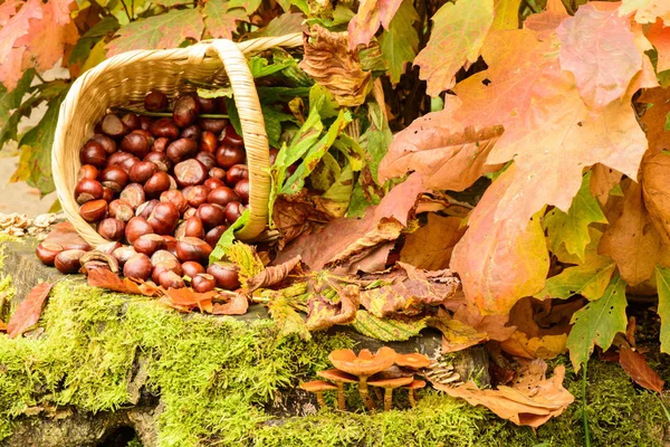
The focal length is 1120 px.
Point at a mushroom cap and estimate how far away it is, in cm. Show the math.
Location: (362, 361)
Endpoints: (331, 362), (394, 360)
Apparent size = sqrt((394 - 331)^2 + (362 - 360)^2) = 63 px
Real size: about 5.3 cm
Distance = focal length * real size / apparent size = 1120 * 5.3 / 63 = 94.2 cm
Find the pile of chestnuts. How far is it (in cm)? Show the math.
Location: (162, 191)
Endpoints: (124, 274), (204, 100)
Apparent size = sqrt((204 - 124)^2 + (274 - 100)^2) = 192 px
Real size: about 20.9 cm
Distance = focal length * real size / apparent size = 1120 * 20.9 / 192 = 121.9 cm
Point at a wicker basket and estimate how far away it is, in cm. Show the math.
Location: (165, 78)
Endpoints: (56, 134), (302, 45)
Apparent size = sqrt((302 - 56)^2 + (134 - 45)^2) = 262 px
Real size: about 27.5 cm
Distance = focal length * real size / apparent size = 1120 * 27.5 / 262 = 117.6 cm
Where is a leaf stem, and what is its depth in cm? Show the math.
Location: (163, 113)
Endpoints: (112, 108), (227, 116)
Apparent size = sqrt((227 - 112)^2 + (116 - 108)^2) = 115 px
Real size: about 13.1 cm
Distance = focal length * real size / apparent size = 1120 * 13.1 / 115 = 127.6 cm
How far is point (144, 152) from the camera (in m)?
1.27
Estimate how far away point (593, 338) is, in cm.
104.8
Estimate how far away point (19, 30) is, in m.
1.16
